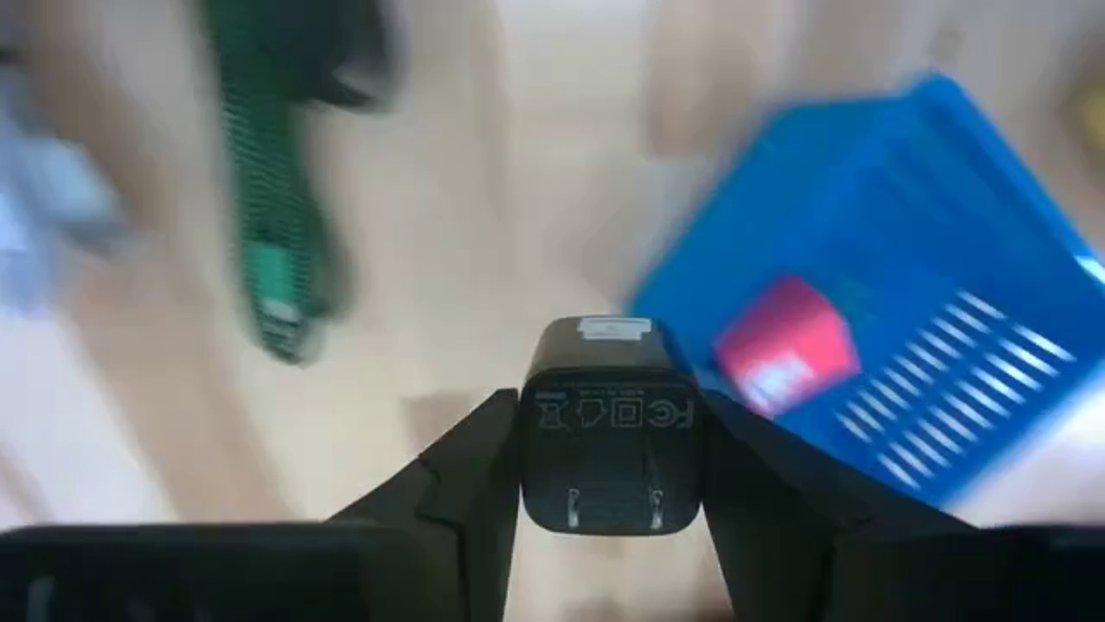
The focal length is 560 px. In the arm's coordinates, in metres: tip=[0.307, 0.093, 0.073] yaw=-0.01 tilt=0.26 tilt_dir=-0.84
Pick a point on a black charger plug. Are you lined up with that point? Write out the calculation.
Black charger plug: pixel (608, 389)
Spot straight below the gripper: (608, 411)
Error right in the image ≈ -0.005 m
Error up in the image ≈ 0.017 m
Image right, in the arm's axes = (cos(yaw), sin(yaw)) = (cos(-0.01), sin(-0.01)) = (1.000, -0.010)
Image up, in the arm's axes = (-sin(yaw), cos(yaw)) = (0.010, 1.000)
Move = error right × image right + error up × image up = -0.005 × (1.000, -0.010) + 0.017 × (0.010, 1.000) = (-0.005, 0.017) m
Target = tip + move = (0.307, 0.093) + (-0.005, 0.017) = (0.302, 0.110) m
Length of the move = √((-0.005)² + 0.017²) = 0.018 m
Lined up (within 0.02 m)? 0.018 < 0.02, so yes
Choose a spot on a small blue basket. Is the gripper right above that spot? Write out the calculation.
Small blue basket: pixel (898, 275)
Spot straight below the gripper: (608, 411)
Error right in the image ≈ 0.142 m
Error up in the image ≈ -0.028 m, ignoring height (the point only appears above the landing spot because of the viewpoint)
Image right, in the arm's axes = (cos(yaw), sin(yaw)) = (cos(-0.01), sin(-0.01)) = (1.000, -0.010)
Image up, in the arm's axes = (-sin(yaw), cos(yaw)) = (0.010, 1.000)
Move = error right × image right + error up × image up = 0.142 × (1.000, -0.010) + (-0.028) × (0.010, 1.000) = (0.142, -0.029) m
Target = tip + move = (0.307, 0.093) + (0.142, -0.029) = (0.449, 0.064) m
Length of the move = √(0.142² + (-0.029)²) = 0.145 m
Lined up (within 0.02 m)? 0.145 ≥ 0.02, so no
